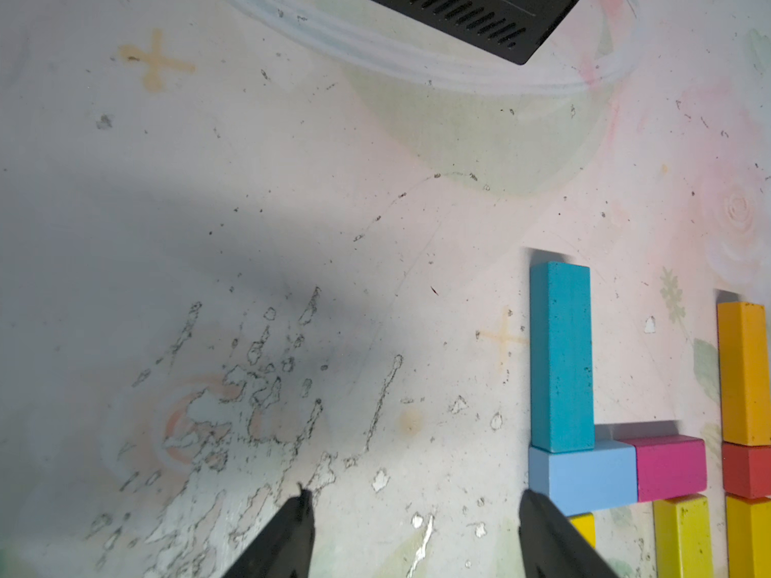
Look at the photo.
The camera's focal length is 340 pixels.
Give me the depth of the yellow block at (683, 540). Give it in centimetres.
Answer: Close to 19.3 cm.
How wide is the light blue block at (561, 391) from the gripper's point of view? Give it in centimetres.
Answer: I'd say 3.1 cm.
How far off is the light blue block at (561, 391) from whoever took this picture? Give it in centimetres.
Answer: Looks like 16.9 cm.
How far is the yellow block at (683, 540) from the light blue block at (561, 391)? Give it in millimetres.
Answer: 119 mm
